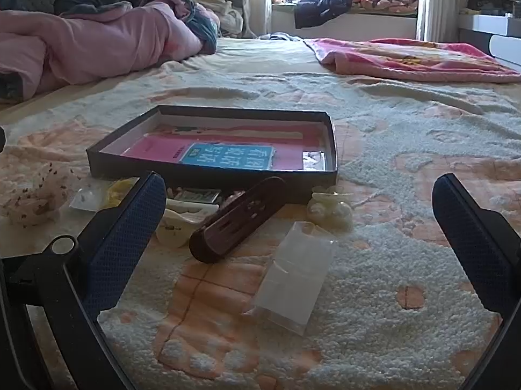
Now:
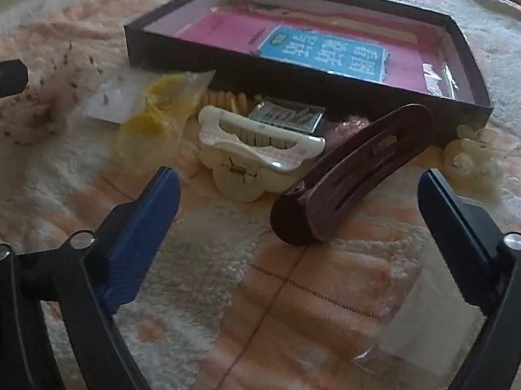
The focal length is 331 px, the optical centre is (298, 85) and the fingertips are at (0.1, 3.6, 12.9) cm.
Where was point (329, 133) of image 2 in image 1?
[223, 202]
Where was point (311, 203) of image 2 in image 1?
[207, 233]
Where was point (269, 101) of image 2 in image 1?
[186, 190]
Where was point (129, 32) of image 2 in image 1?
[89, 154]
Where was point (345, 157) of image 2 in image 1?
[228, 212]
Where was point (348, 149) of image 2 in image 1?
[230, 208]
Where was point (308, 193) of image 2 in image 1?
[205, 229]
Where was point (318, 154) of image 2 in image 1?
[214, 212]
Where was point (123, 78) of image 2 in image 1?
[91, 185]
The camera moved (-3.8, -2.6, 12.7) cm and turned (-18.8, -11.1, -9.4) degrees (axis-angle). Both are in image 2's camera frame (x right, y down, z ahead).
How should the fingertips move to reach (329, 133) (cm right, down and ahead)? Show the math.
In image 1: (223, 202)
Lens distortion: too large to triangulate
Depth ≈ 18.9 cm
Right of the camera = (x - centre x) * depth / focal length = (329 - 298) * 18.9 / 331 = 1.8 cm
Down from the camera = (y - centre y) * depth / focal length = (133 - 85) * 18.9 / 331 = 2.7 cm
From the fingertips = (right, down, depth) - fingertips = (1.8, 2.7, 18.9) - (0.1, 3.6, 12.9) = (1.7, -0.9, 6.0) cm
Between the fingers? no
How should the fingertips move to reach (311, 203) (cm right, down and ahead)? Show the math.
In image 1: (207, 233)
Lens distortion: too large to triangulate
Depth ≈ 13.7 cm
Right of the camera ≈ 0.6 cm
Down from the camera ≈ 5.1 cm
From the fingertips = (right, down, depth) - fingertips = (0.6, 5.1, 13.7) - (0.1, 3.6, 12.9) = (0.5, 1.5, 0.8) cm
Between the fingers? maybe
